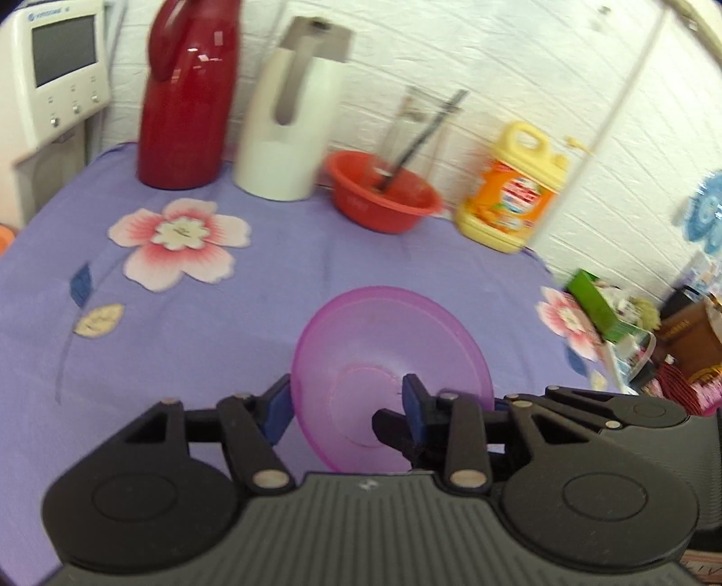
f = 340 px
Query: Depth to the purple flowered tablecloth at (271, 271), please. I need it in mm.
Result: ~343 millimetres
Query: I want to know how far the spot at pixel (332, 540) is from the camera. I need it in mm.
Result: ~44 millimetres
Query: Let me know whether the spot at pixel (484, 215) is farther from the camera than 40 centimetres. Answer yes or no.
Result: yes
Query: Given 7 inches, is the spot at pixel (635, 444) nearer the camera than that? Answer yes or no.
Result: yes
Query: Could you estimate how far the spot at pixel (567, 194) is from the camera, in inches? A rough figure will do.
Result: ~26 inches
